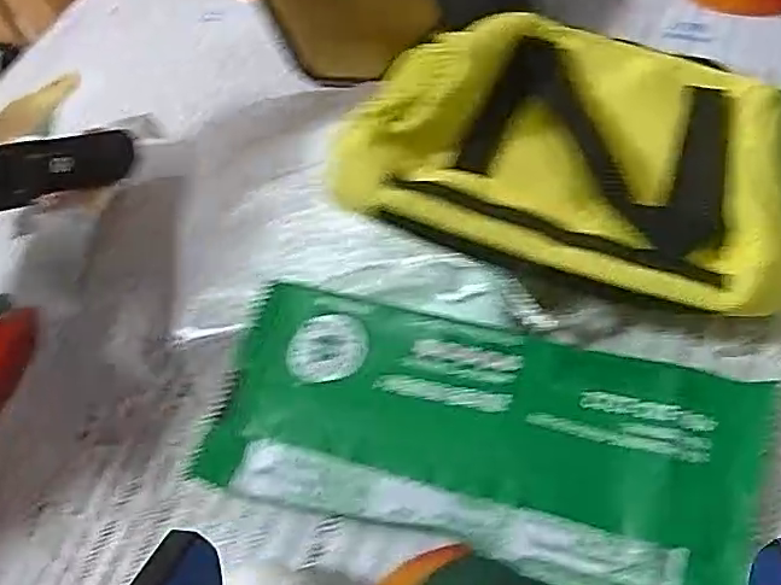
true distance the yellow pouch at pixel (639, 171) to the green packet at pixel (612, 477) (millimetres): 70
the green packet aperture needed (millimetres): 47
